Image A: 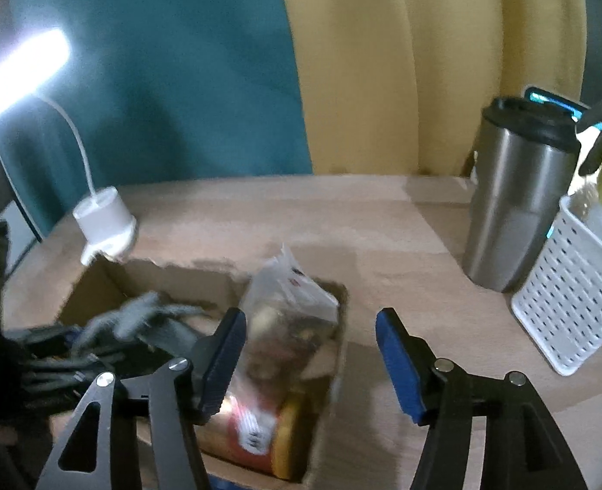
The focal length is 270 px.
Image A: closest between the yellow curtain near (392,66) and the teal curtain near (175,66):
The yellow curtain
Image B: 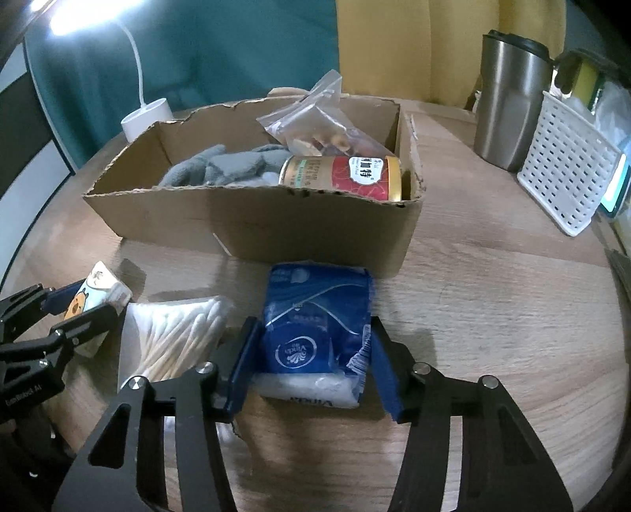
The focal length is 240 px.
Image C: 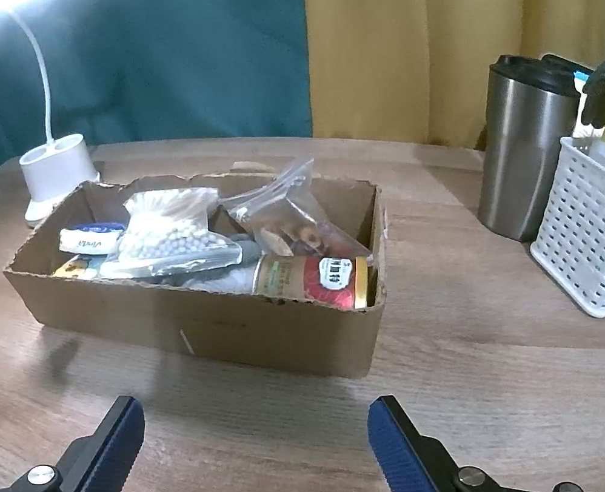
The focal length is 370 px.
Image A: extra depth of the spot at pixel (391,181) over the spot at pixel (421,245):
11cm
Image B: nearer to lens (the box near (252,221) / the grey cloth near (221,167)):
The box
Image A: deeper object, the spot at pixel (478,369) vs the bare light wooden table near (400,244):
The bare light wooden table near (400,244)
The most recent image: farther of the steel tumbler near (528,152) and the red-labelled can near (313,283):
The steel tumbler
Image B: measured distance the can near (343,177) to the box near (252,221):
5cm
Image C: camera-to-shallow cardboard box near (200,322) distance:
20cm
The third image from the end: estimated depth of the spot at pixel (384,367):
18cm
